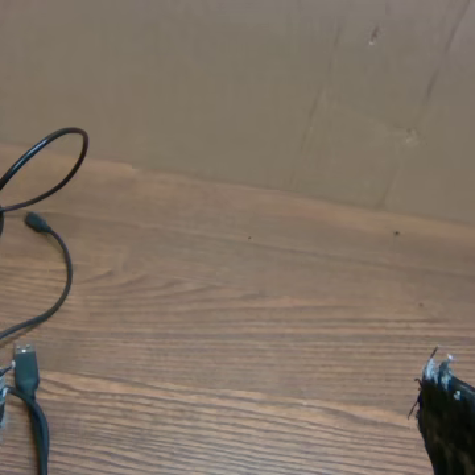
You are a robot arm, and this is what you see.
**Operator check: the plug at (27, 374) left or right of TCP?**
Left, as far as I can tell.

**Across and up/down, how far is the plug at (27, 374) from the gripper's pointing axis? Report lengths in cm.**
The gripper should go 12.4 centimetres to the left and 13.0 centimetres down.

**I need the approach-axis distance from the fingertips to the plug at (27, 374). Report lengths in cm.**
I'd say 14.0 centimetres.

